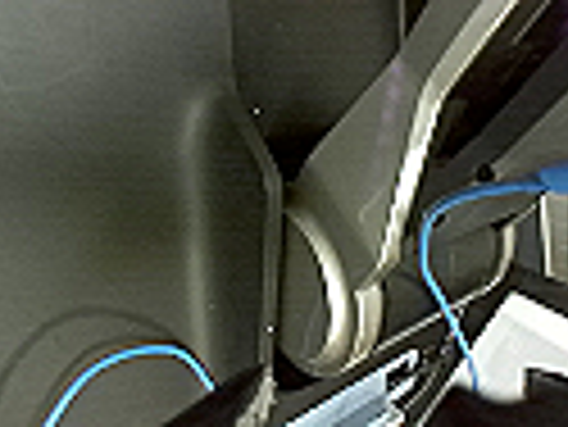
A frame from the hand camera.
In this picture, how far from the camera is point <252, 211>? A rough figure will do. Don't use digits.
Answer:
twenty-three centimetres
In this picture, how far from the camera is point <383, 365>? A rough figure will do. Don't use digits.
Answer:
forty-one centimetres
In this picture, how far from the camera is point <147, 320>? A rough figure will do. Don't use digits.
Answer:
twenty-four centimetres
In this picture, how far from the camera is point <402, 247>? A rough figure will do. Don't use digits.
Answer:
twenty centimetres
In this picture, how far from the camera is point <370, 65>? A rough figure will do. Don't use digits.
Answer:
thirty-four centimetres
